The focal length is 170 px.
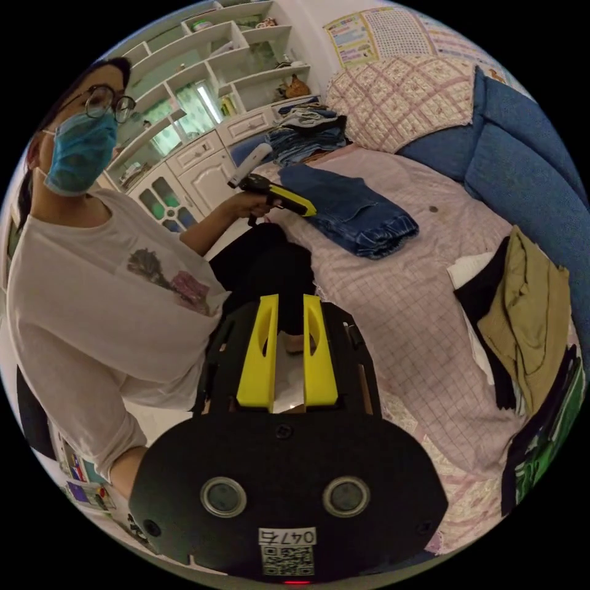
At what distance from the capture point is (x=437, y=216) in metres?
0.575

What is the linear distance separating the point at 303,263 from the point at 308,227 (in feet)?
0.659

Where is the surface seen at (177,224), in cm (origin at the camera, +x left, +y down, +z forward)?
(199.0, -124.9, 231.7)

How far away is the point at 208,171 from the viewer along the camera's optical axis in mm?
1891

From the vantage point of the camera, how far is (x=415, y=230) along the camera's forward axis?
489 millimetres

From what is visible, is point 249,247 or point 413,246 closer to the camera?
point 413,246

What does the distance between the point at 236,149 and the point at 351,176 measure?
4.804 ft

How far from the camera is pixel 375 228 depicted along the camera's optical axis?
1.773 ft

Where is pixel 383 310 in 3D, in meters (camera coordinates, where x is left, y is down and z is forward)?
(-0.266, 0.034, 0.485)

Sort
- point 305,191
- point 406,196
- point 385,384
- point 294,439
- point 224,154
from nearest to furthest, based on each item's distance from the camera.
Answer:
point 294,439, point 385,384, point 406,196, point 305,191, point 224,154

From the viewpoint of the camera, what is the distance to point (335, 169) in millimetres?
1035

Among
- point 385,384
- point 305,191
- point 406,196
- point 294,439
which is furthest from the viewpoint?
point 305,191

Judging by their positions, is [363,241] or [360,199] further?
[360,199]

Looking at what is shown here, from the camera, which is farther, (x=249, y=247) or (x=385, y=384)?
(x=249, y=247)

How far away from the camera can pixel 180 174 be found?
5.711 feet

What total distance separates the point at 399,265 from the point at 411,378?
1.201 ft

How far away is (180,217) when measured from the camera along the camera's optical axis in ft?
7.408

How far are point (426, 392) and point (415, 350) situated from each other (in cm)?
12.3

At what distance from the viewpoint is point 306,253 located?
28.39 inches

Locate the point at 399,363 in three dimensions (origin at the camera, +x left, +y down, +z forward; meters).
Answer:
(-0.280, 0.175, 0.402)

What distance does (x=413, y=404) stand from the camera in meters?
0.338

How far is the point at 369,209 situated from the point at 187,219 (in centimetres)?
287.4

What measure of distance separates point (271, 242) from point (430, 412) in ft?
2.915
